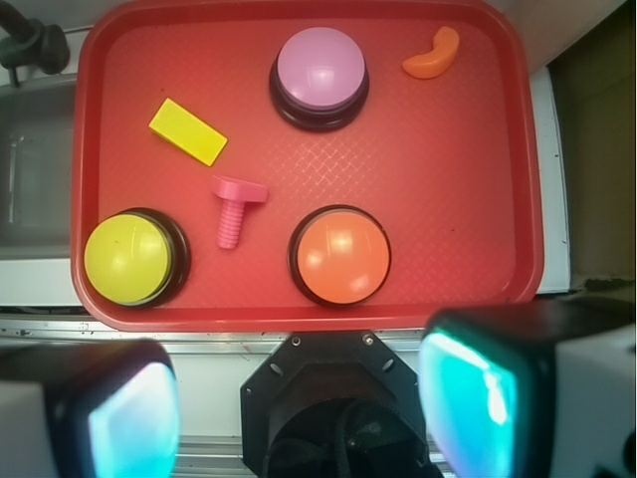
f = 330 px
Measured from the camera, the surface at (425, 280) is 29 centimeters away.
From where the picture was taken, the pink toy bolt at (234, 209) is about 27 centimeters away.
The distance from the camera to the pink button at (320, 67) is 26 centimeters.
